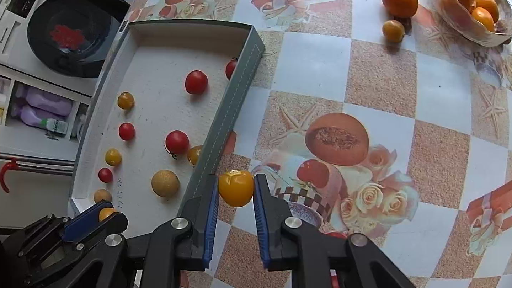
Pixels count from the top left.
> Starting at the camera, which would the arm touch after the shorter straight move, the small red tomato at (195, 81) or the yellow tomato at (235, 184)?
The yellow tomato
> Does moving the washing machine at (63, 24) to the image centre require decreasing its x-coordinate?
No
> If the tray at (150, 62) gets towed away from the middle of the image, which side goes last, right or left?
Right
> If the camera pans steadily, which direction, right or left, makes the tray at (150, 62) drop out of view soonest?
Right
